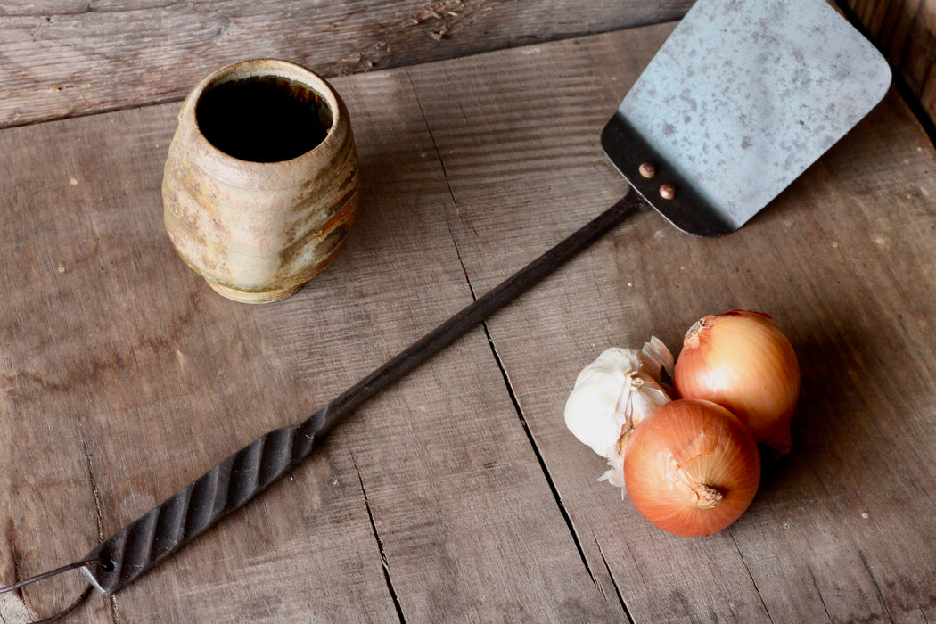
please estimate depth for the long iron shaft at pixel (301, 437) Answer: 0.609 meters
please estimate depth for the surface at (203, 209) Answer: 0.583 meters
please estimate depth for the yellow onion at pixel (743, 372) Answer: 0.587 meters
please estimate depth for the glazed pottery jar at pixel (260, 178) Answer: 0.566 meters
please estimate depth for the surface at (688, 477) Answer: 0.559 meters
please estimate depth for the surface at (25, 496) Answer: 0.589 meters
